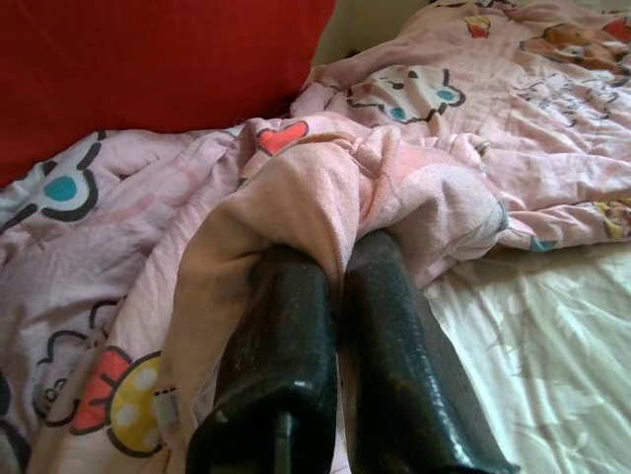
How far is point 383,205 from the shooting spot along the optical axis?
85 millimetres

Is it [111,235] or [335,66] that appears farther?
[335,66]

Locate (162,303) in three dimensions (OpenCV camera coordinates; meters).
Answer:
(-0.117, 0.056, 0.311)

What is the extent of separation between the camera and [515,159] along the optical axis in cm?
49.3

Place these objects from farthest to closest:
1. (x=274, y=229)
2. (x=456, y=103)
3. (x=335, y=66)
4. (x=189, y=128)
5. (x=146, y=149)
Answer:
(x=335, y=66) > (x=456, y=103) > (x=189, y=128) > (x=146, y=149) > (x=274, y=229)

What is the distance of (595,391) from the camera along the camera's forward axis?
34.9cm

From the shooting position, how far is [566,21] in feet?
2.756

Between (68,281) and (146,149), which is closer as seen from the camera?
(68,281)

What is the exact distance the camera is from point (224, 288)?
0.093 m

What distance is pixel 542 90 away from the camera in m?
0.669

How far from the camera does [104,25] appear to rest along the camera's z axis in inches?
12.90

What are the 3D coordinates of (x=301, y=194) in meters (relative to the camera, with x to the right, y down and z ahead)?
(-0.002, -0.007, 0.076)

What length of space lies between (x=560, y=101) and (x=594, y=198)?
0.929 ft

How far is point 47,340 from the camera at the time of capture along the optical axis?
32.6 cm

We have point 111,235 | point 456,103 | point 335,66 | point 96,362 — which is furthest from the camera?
point 335,66

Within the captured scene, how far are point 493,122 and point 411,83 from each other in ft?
0.508

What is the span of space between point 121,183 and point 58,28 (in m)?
0.143

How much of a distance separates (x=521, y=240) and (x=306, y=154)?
16.28 inches

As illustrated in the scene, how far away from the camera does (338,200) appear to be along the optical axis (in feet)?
0.249

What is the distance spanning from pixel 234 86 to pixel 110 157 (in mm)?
200

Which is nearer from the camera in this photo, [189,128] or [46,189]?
[46,189]

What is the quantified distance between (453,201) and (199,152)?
384 mm

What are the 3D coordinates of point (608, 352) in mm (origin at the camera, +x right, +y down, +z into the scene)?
(286, 114, 374)
